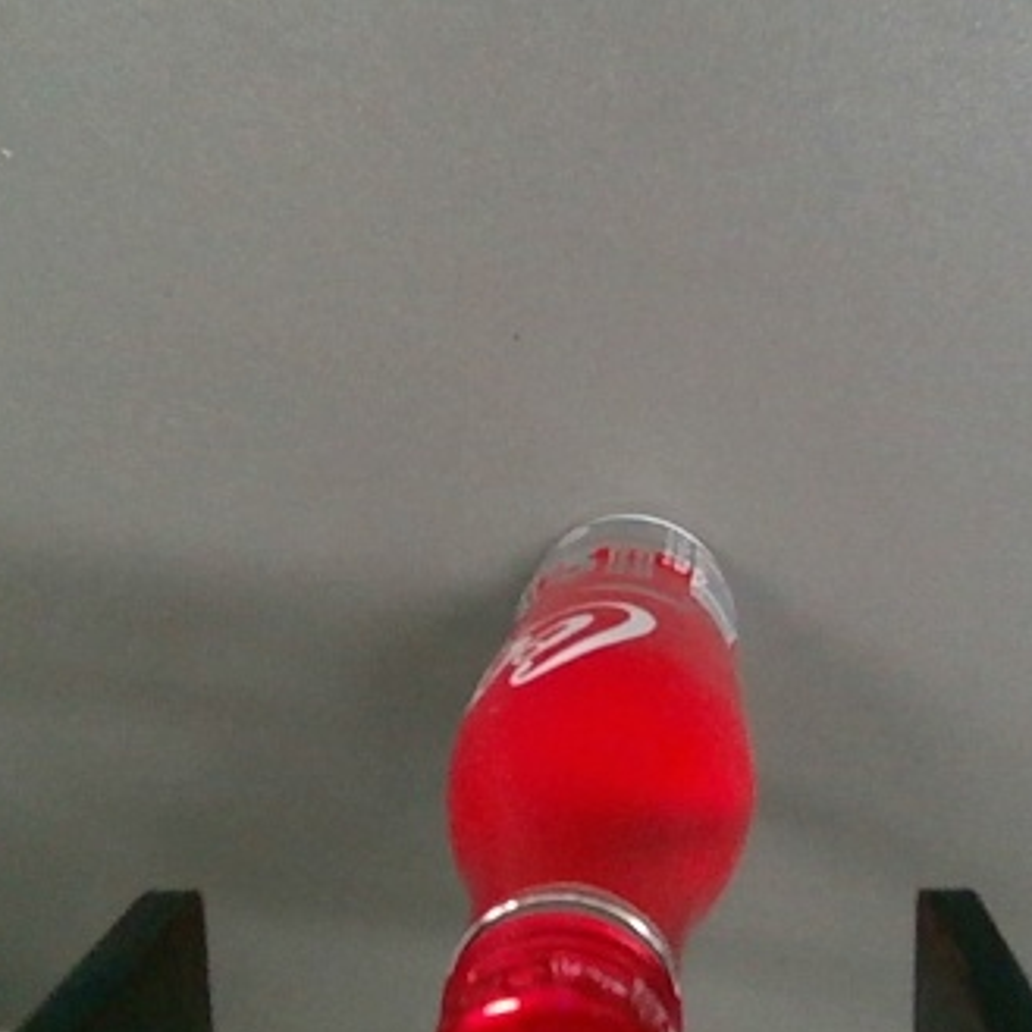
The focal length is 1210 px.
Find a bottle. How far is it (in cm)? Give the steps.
Location: (603, 766)
Edge pixels: (452, 828), (726, 883)
Span in pixels = sqrt((726 - 452)**2 + (883 - 828)**2) = 279 px
Actual span ~ 4.2 cm
Distance from the camera = focal length * actual span / span in pixels = 1210 * 4.2 / 279 = 18.2 cm
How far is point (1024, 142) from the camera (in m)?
0.285
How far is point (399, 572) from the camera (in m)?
0.311
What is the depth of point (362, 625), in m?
0.314
